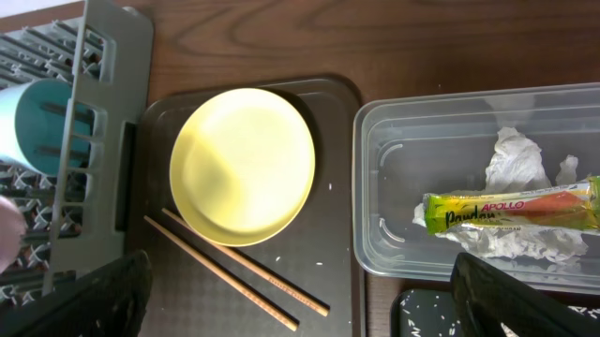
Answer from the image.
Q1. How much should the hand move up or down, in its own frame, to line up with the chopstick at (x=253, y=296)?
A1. 8.1 in down

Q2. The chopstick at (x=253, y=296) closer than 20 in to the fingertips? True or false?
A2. true

